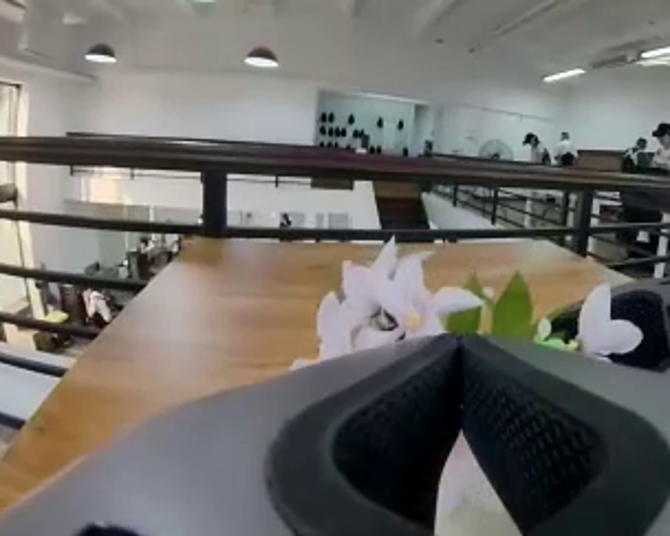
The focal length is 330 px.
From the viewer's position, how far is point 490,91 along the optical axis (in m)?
5.424

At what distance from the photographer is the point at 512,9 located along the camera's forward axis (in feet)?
12.106

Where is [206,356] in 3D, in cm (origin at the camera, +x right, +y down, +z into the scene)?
(-16.3, 11.2, 44.8)

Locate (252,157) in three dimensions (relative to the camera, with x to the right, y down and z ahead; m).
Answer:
(-0.241, -0.294, 0.933)

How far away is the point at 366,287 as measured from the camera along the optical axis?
189 millimetres

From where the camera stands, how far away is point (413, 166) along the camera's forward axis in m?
0.950

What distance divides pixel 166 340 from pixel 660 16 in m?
6.241

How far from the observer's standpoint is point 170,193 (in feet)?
22.144

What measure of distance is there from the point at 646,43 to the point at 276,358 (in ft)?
21.693

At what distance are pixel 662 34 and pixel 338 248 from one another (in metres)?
6.267

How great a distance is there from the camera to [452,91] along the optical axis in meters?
5.634

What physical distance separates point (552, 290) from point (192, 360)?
2.130 feet

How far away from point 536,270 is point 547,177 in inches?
18.99

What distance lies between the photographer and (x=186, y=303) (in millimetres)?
575

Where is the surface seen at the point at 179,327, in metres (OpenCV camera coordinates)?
(-0.222, 0.089, 0.506)

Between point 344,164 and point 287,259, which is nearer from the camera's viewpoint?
point 287,259

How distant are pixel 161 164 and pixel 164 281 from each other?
46.1 centimetres

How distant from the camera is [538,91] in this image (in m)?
5.277

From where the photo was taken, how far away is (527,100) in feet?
17.603
